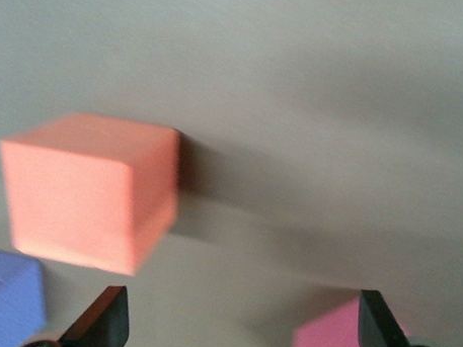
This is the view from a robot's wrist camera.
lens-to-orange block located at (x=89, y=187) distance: 176mm
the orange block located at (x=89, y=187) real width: 90mm
